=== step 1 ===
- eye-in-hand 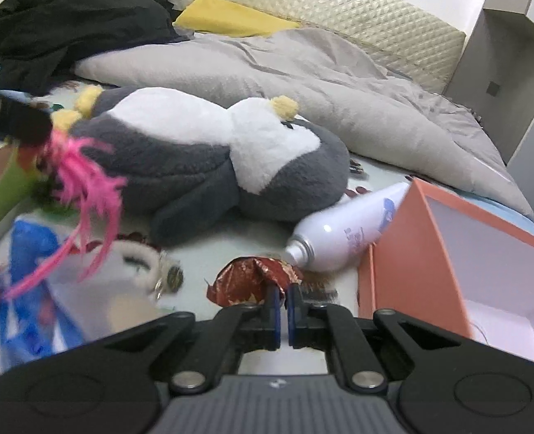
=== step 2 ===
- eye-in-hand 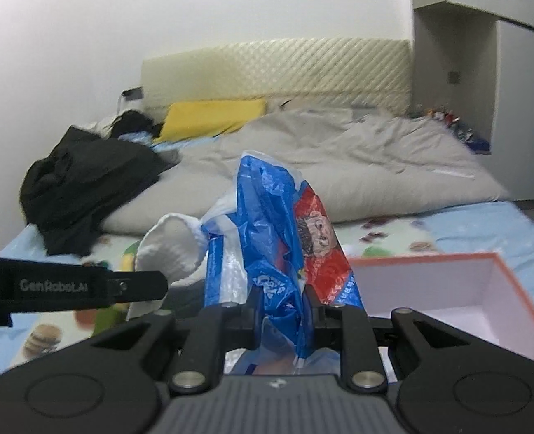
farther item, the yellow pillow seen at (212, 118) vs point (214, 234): yellow pillow seen at (212, 118)
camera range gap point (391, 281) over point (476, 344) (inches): 15.4
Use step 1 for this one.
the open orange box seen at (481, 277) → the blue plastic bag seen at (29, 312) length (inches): 17.8
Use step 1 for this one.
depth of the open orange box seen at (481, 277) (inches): 12.0
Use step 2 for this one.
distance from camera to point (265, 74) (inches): 72.0
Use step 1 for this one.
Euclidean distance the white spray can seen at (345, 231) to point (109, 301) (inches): 8.6
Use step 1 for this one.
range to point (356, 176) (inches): 19.7
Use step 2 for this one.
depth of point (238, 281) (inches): 6.0
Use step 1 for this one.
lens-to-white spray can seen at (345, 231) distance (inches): 11.6
